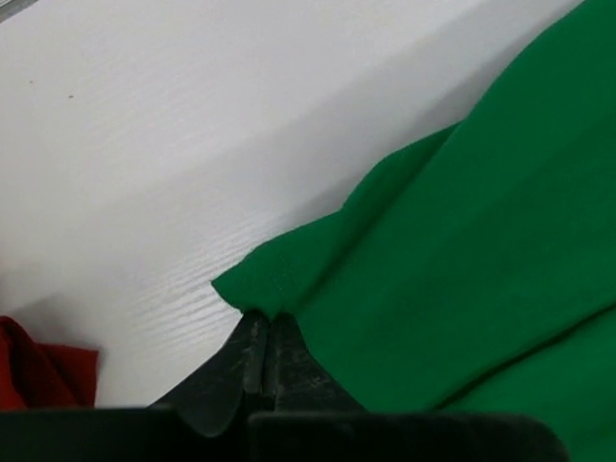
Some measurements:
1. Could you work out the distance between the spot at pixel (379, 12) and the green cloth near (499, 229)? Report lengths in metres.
0.119 metres
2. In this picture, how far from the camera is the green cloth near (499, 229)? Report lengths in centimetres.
23.1 centimetres
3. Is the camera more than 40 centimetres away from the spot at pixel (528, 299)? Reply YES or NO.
NO
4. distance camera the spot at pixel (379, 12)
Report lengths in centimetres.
25.3 centimetres
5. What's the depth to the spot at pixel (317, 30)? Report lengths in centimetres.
25.4 centimetres
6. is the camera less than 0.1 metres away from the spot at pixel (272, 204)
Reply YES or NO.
NO
